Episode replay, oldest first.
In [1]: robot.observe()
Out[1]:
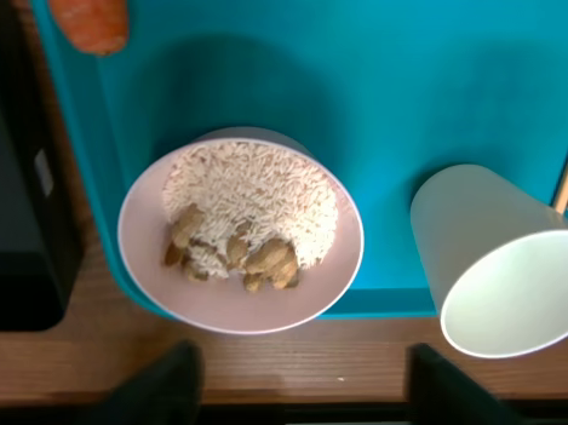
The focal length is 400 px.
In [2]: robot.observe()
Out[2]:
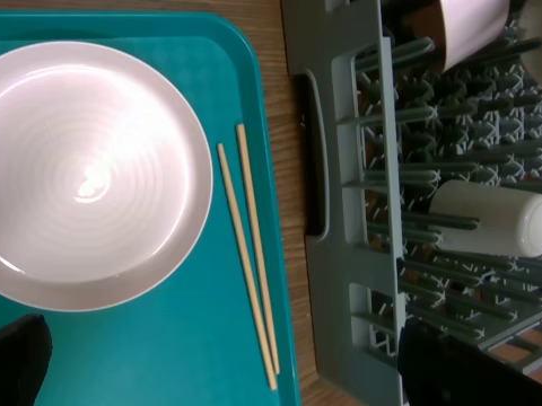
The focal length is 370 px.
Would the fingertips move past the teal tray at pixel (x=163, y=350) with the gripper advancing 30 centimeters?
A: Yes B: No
A
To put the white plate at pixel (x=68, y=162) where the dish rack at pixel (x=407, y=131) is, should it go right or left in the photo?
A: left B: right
B
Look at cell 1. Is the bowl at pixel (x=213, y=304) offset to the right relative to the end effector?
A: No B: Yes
A
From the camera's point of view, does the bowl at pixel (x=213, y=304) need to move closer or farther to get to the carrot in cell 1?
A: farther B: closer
B
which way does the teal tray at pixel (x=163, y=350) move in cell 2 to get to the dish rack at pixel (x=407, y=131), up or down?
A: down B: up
B
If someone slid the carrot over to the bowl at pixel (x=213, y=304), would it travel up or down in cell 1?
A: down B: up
A
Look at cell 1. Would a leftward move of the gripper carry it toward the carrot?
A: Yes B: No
A
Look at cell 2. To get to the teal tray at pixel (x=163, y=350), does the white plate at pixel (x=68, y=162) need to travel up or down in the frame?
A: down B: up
A
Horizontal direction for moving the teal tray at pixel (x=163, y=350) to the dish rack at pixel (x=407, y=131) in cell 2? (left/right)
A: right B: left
A
